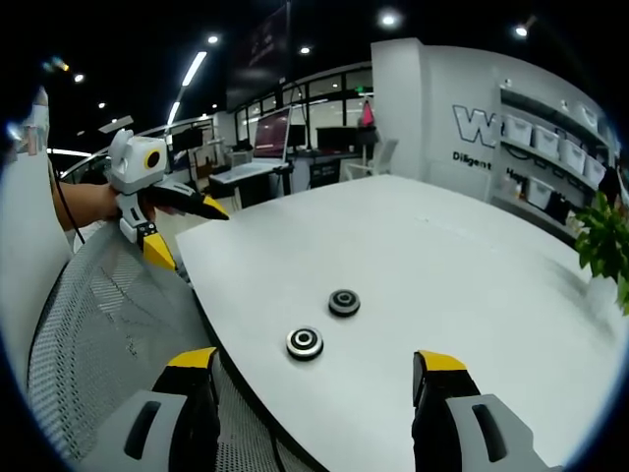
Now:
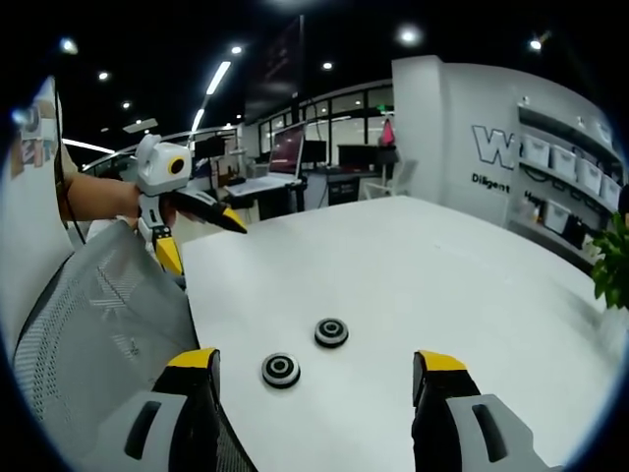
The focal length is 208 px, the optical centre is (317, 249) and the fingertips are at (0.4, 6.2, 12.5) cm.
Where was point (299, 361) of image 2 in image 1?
[320, 332]
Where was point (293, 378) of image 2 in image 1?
[317, 349]
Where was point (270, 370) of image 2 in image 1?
[295, 343]
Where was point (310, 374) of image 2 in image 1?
[328, 346]
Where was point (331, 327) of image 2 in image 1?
[344, 298]
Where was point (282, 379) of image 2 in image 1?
[307, 350]
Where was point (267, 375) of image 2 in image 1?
[293, 348]
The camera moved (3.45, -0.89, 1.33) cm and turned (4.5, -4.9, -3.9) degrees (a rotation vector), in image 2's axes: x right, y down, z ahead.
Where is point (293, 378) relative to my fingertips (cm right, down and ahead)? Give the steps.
In image 1: (317, 349)
Lens distortion: too large to triangulate
Estimated depth ≈ 18.8 cm
Right of the camera ≈ -2.6 cm
Down from the camera ≈ 13.7 cm
Offset = (right, down, depth) − fingertips = (-2.6, 13.7, 18.8) − (0.4, 6.2, 12.5) = (-3.0, 7.5, 6.3) cm
Between the fingers? no
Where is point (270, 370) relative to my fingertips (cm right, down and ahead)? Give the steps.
In image 1: (295, 343)
Lens distortion: too large to triangulate
Estimated depth ≈ 19.4 cm
Right of the camera ≈ -5.1 cm
Down from the camera ≈ 13.1 cm
Offset = (right, down, depth) − fingertips = (-5.1, 13.1, 19.4) − (0.4, 6.2, 12.5) = (-5.5, 6.9, 6.9) cm
Between the fingers? no
